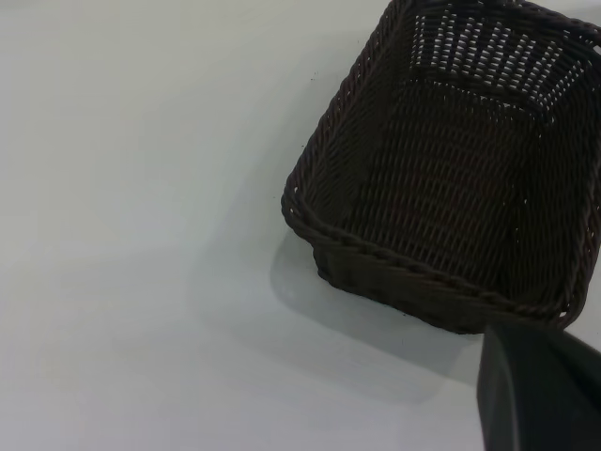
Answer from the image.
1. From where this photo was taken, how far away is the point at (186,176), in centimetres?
52.2 cm
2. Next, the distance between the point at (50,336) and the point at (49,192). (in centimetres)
13.6 cm
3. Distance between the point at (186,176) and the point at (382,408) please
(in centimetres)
26.3 cm
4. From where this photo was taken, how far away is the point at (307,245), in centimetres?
49.0 cm
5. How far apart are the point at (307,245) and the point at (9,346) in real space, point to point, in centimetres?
24.0 cm
